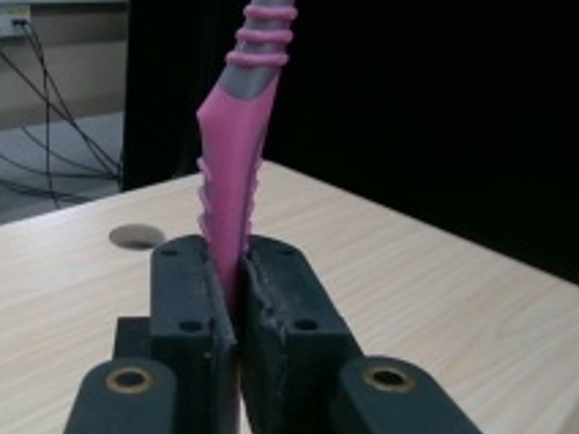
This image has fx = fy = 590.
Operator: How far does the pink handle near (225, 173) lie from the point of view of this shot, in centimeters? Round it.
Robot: 9 centimeters
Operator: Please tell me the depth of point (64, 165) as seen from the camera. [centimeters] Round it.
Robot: 214 centimeters
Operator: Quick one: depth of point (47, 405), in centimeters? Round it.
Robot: 31 centimeters
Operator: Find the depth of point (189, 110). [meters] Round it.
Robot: 1.48 meters
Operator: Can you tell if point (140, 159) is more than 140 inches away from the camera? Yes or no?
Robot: No
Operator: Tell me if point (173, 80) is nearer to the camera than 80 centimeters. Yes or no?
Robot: No
